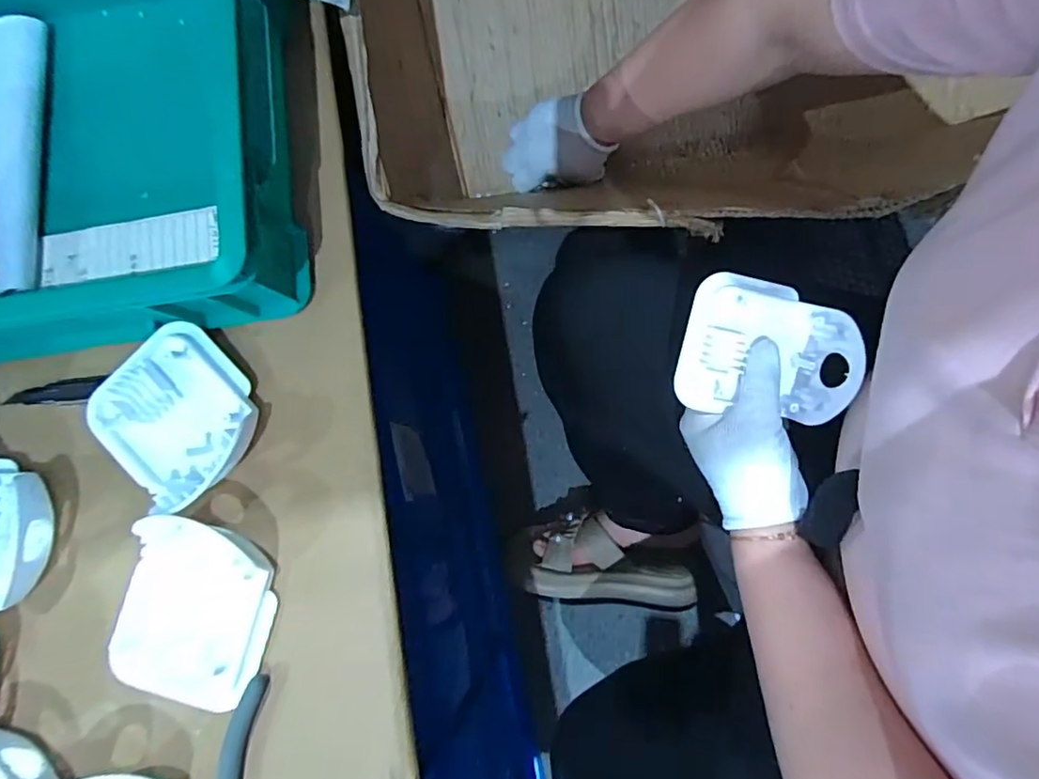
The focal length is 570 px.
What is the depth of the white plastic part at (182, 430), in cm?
33.2
